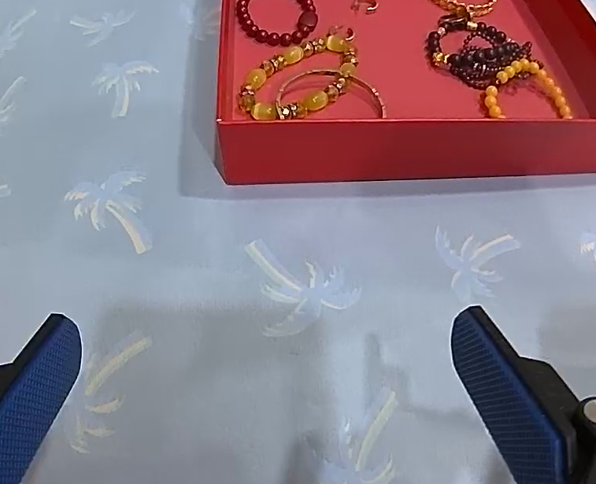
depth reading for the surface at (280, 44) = 29 cm
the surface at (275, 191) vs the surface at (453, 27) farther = the surface at (453, 27)
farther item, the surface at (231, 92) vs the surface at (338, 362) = the surface at (231, 92)
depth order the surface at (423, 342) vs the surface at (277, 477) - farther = the surface at (423, 342)
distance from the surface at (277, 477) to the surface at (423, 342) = 8 cm
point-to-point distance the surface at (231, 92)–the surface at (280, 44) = 6 cm
